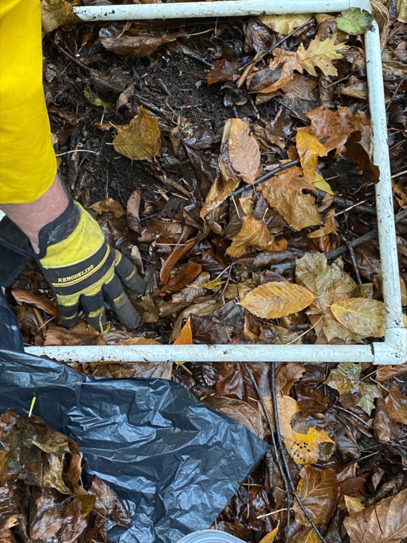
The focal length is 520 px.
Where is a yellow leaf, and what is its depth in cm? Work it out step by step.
Location: (224, 179)
Edges: (204, 218), (231, 119)
Size in pixels = sqrt((231 - 204)**2 + (218 - 119)**2) = 103 px
True size ~ 14.2 cm
Depth = focal length * true size / size in pixels = 520 * 14.2 / 103 = 71.7 cm
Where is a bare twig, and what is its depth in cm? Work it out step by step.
Location: (274, 445)
Edges: (245, 362), (287, 536)
Size in pixels = sqrt((287 - 245)**2 + (536 - 362)**2) = 179 px
True size ~ 23.5 cm
Depth = focal length * true size / size in pixels = 520 * 23.5 / 179 = 68.3 cm
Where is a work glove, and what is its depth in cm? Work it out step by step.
Location: (86, 271)
Edges: (55, 220), (132, 328)
Size in pixels = sqrt((132 - 55)**2 + (328 - 220)**2) = 133 px
True size ~ 17.8 cm
Depth = focal length * true size / size in pixels = 520 * 17.8 / 133 = 69.6 cm
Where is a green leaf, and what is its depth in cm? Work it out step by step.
Location: (352, 387)
Edges: (335, 369), (374, 407)
Size in pixels = sqrt((374 - 335)**2 + (407 - 369)**2) = 54 px
True size ~ 7.6 cm
Depth = focal length * true size / size in pixels = 520 * 7.6 / 54 = 73.2 cm
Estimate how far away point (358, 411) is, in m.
0.72
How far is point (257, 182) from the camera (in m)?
0.71
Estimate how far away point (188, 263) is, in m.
0.73
